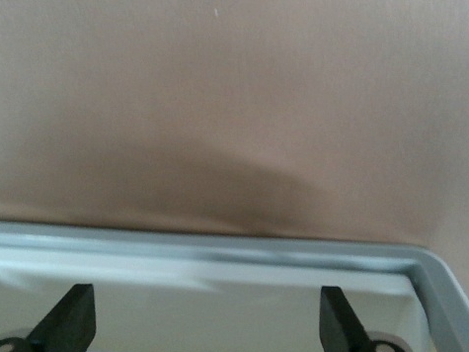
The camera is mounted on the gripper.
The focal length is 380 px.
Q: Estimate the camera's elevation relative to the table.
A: Approximately 163 millimetres.
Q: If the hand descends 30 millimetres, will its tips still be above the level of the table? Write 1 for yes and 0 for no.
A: 1.
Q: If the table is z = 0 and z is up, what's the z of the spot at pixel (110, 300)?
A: Approximately 30 millimetres.
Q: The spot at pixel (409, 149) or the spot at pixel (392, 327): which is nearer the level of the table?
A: The spot at pixel (409, 149).
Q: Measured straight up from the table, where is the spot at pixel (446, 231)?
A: Approximately 0 millimetres.
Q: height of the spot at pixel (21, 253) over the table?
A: Approximately 22 millimetres.
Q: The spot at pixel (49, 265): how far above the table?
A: Approximately 29 millimetres.
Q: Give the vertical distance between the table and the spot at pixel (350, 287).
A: Approximately 27 millimetres.
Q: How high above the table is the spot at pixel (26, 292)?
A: Approximately 31 millimetres.
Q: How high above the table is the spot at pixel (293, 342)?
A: Approximately 24 millimetres.
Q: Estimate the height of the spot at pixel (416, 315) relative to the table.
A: Approximately 33 millimetres.
